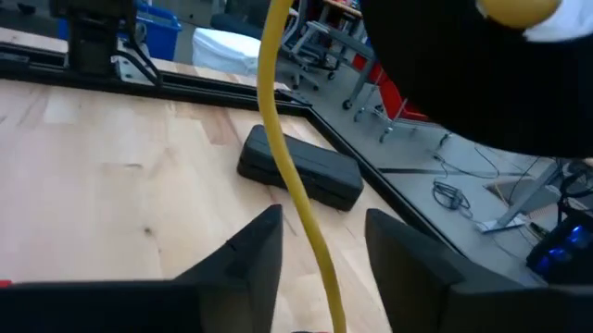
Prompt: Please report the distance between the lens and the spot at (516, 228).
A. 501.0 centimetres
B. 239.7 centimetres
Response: B. 239.7 centimetres

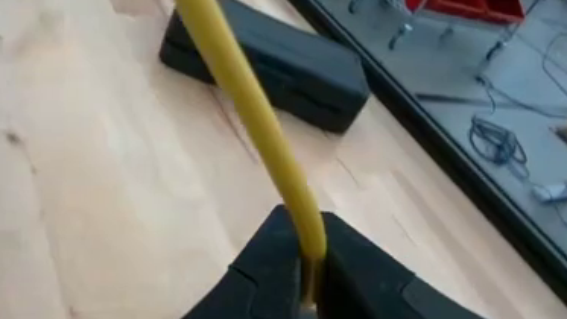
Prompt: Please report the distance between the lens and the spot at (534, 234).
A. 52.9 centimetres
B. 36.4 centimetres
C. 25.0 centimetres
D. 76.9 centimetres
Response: B. 36.4 centimetres

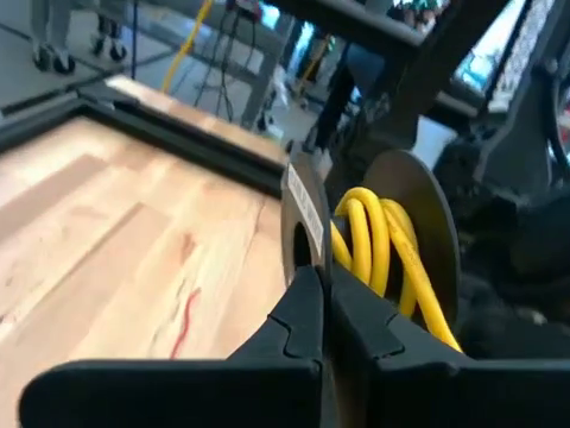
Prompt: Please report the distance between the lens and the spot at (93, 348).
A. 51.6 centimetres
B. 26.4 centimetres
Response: B. 26.4 centimetres

